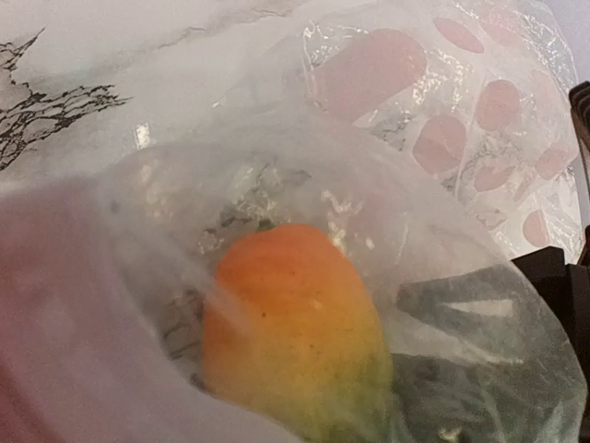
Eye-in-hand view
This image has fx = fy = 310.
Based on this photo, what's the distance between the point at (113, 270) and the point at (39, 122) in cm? 6.5 cm
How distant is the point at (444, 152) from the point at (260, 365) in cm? 16.8 cm
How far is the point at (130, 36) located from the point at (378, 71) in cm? 13.0 cm
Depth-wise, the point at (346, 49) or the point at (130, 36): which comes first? the point at (130, 36)
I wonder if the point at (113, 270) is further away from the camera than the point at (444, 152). no
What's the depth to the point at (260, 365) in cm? 8.2 cm
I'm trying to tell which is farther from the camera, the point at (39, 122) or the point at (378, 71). the point at (378, 71)
